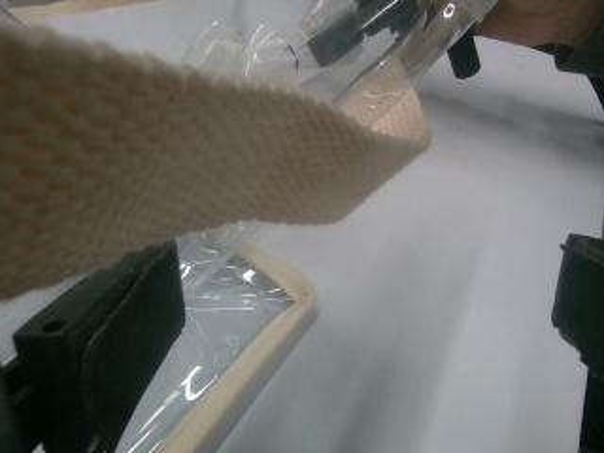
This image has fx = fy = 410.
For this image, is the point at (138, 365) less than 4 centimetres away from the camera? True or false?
false
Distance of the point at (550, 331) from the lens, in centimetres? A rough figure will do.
19 centimetres
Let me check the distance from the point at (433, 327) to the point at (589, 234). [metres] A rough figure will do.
0.15 metres
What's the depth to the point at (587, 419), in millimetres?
160 millimetres
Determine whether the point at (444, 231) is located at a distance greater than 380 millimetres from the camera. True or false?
false
